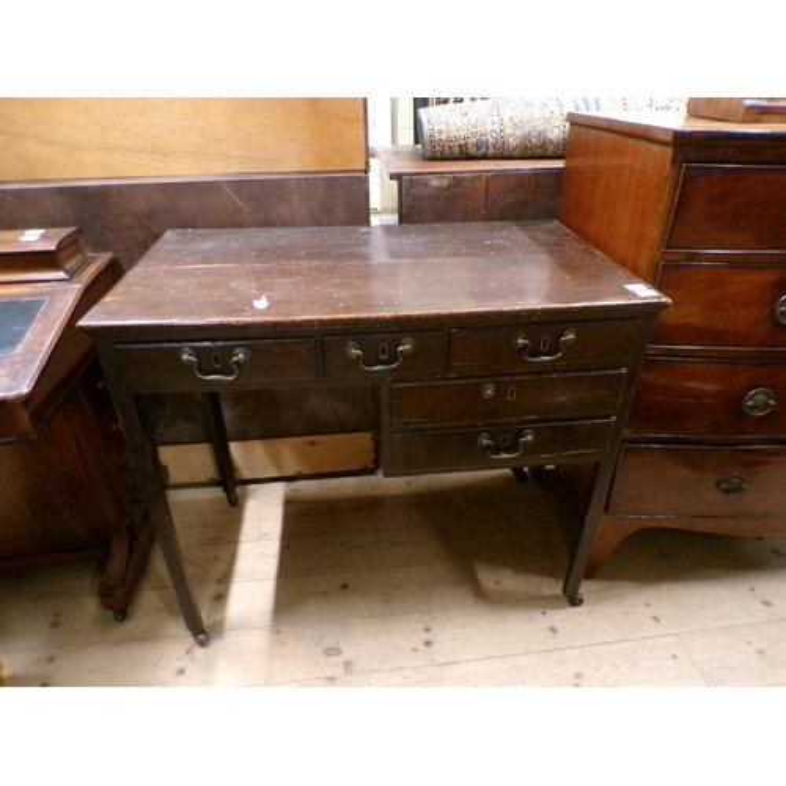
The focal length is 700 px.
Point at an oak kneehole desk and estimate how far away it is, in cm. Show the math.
Position in the image: (392, 330)
Edges: (85, 326), (642, 354)
Apparent size = sqrt((642 - 85)^2 + (354 - 326)^2) = 558 px
Actual size: about 90.0 cm
Distance from the camera = focal length * actual size / apparent size = 700 * 90.0 / 558 = 112.9 cm
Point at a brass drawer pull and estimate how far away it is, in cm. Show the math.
Position in the image: (213, 378)
Edges: (181, 359), (244, 362)
Apparent size = sqrt((244 - 181)^2 + (362 - 359)^2) = 63 px
Actual size: about 9.5 cm
Distance from the camera = focal length * actual size / apparent size = 700 * 9.5 / 63 = 105.6 cm
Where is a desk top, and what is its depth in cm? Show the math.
Position in the image: (363, 279)
Edges: (85, 316), (656, 293)
Apparent size = sqrt((656 - 85)^2 + (316 - 293)^2) = 571 px
Actual size: about 94.9 cm
Distance from the camera = focal length * actual size / apparent size = 700 * 94.9 / 571 = 116.3 cm
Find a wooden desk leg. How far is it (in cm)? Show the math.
Position in the image: (157, 502)
Edges: (110, 363), (202, 643)
Apparent size = sqrt((202 - 110)^2 + (643 - 363)^2) = 295 px
Actual size: about 50.7 cm
Distance from the camera = focal length * actual size / apparent size = 700 * 50.7 / 295 = 120.3 cm
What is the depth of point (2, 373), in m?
1.035
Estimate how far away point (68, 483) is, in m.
1.402
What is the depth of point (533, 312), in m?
1.058
